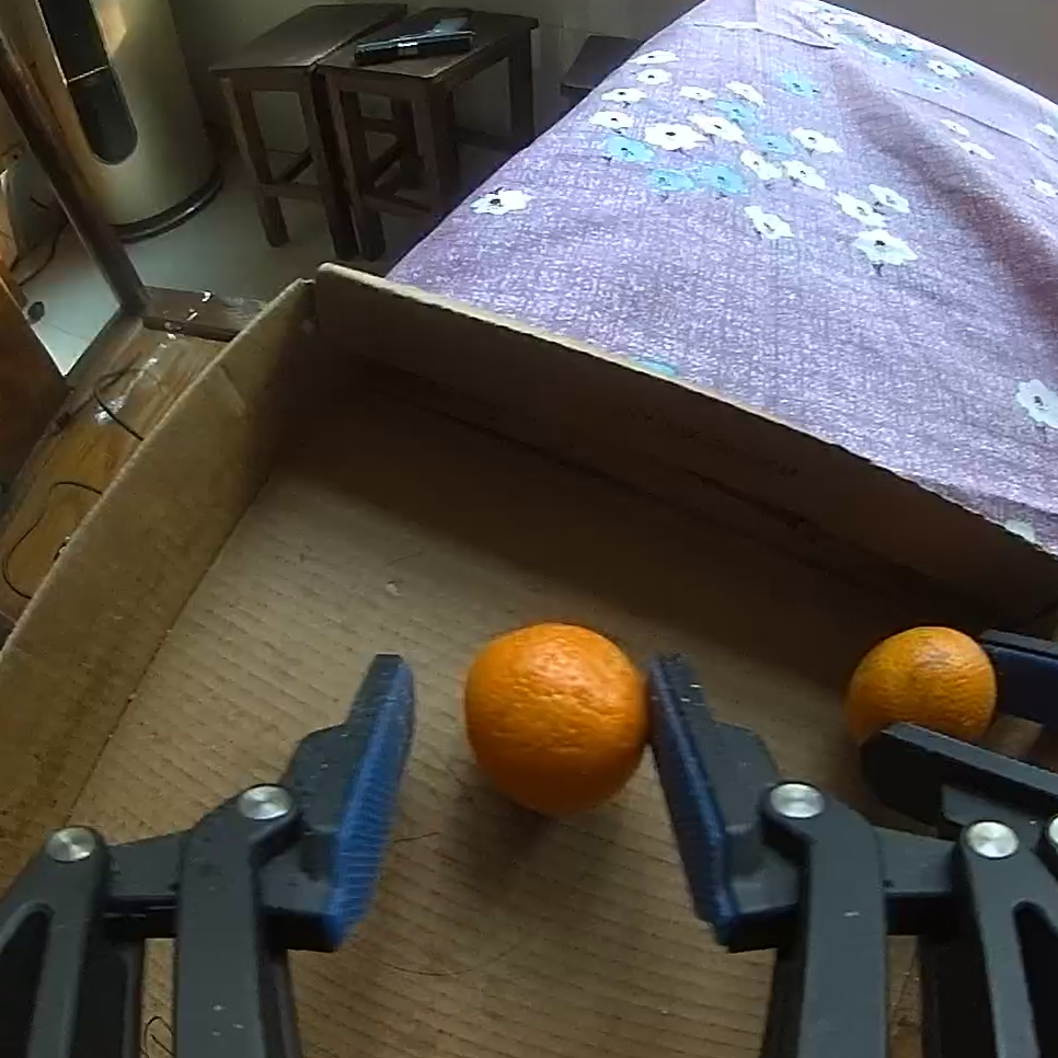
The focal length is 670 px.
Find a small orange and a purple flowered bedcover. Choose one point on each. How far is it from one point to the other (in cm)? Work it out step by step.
Small orange: at (554, 699), depth: about 10.6 cm
Purple flowered bedcover: at (804, 210), depth: about 24.8 cm
Offset in the image plane: about 18.9 cm
Depth offset = 24.8 - 10.6 = 14.2 cm
Straight-line distance = sqrt(offset in the image plane^2 + depth offset^2) = sqrt(18.9^2 + 14.2^2) = 23.6 cm
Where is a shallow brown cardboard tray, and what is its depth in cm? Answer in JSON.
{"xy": [409, 472], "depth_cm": 16.5}
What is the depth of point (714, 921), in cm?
6.6
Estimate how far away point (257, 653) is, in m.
0.139
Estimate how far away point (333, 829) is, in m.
0.073
